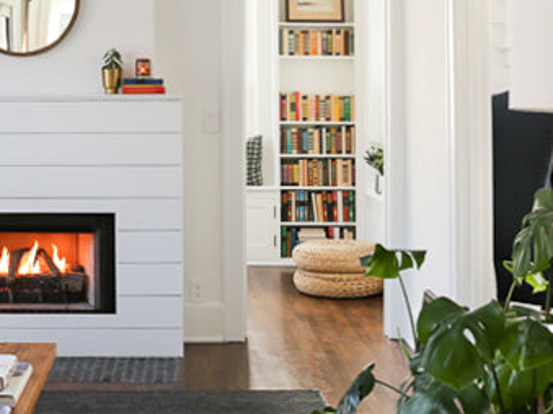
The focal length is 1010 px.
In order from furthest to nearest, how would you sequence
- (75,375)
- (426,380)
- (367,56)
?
(367,56) > (75,375) > (426,380)

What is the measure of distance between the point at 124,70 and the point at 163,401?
6.08 ft

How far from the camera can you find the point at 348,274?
273 inches

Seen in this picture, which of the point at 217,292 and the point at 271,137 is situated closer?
the point at 217,292

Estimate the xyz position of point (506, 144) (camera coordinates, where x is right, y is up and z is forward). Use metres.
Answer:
(0.99, 0.27, 4.56)

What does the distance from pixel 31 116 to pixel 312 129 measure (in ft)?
12.2

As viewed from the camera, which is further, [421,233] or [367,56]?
[367,56]

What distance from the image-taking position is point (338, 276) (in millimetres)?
6938

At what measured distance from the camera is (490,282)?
4.73 metres

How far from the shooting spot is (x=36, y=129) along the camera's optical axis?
5.07 m

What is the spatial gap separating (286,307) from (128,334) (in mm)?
1743

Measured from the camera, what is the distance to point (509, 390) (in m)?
2.24

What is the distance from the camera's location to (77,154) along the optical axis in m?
5.09

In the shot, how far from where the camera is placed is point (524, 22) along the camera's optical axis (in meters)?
2.33

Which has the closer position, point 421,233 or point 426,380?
point 426,380

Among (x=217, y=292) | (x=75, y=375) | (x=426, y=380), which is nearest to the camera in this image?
(x=426, y=380)

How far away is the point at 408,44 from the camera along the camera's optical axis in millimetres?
5545

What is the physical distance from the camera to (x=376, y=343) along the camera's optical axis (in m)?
5.64

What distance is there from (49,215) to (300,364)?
1492 mm

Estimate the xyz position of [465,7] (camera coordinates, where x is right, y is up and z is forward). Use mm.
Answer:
(844, 900, 4737)

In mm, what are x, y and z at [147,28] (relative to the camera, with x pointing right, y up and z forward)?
(-673, 926, 5255)

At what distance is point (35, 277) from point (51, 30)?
130cm

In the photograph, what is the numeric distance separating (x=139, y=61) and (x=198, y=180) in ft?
2.39
